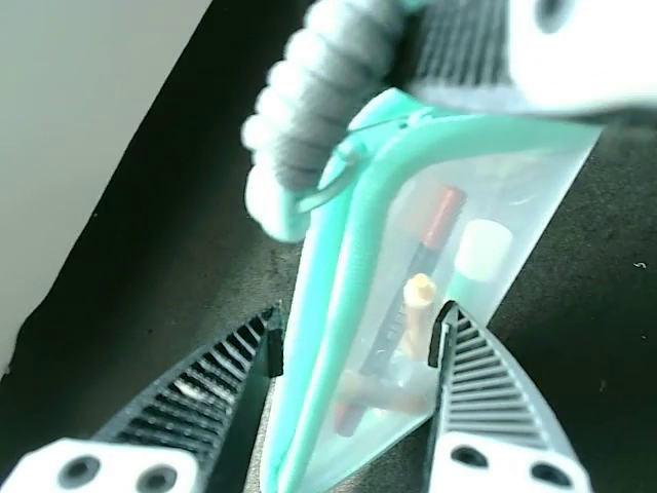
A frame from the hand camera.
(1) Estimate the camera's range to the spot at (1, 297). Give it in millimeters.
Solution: 428 millimeters
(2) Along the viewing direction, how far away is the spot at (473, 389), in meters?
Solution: 0.094 meters
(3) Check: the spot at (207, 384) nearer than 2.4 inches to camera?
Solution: no
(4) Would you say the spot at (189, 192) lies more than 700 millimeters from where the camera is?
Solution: no
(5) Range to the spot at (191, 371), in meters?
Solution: 0.101 meters
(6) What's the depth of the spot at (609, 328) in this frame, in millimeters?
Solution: 275 millimeters
